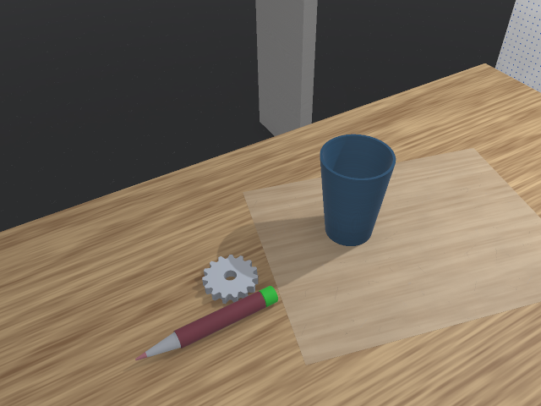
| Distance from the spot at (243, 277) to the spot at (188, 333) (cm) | 9.0 |
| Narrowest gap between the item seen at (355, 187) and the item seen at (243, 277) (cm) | 9.8 |
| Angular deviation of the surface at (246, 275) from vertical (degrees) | 90 |
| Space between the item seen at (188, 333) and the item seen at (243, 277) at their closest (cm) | 0.5 |
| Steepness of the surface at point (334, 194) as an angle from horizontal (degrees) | 84 |
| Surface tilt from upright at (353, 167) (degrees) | 6 |
